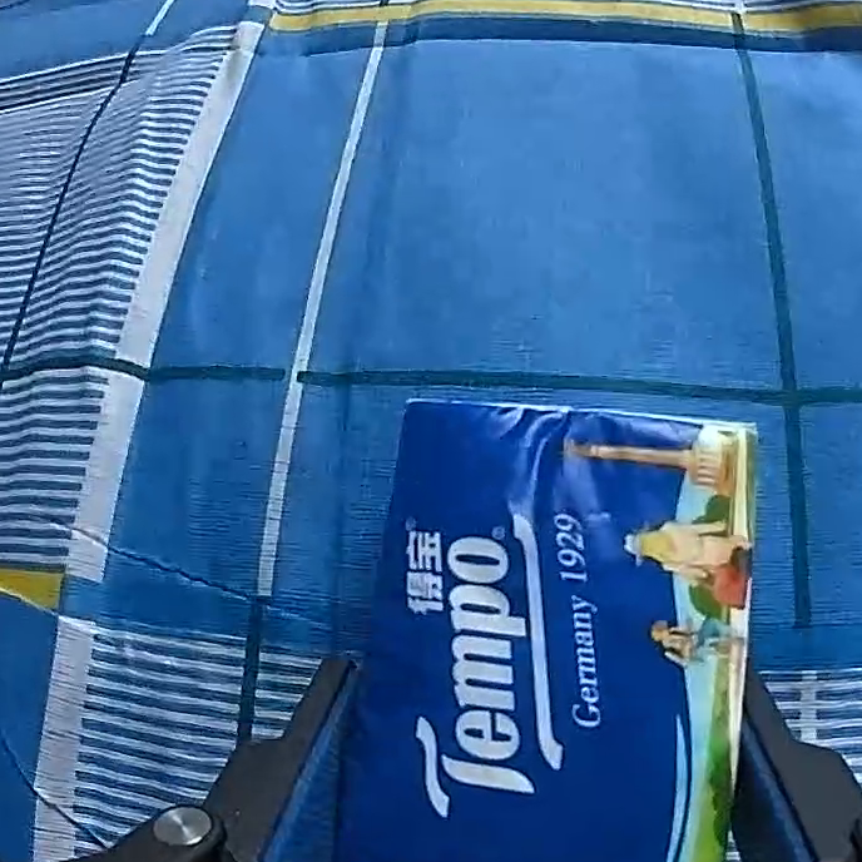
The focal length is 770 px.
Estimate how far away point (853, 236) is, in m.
0.149
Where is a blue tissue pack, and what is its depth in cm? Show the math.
Position in the image: (565, 677)
Opposite edges: (367, 640), (742, 686)
Apparent size = sqrt((742 - 367)**2 + (686 - 640)**2) = 378 px
Real size ~ 5.1 cm
Distance = focal length * real size / apparent size = 770 * 5.1 / 378 = 10.4 cm
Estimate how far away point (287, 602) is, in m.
0.126
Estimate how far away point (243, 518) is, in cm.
13.2
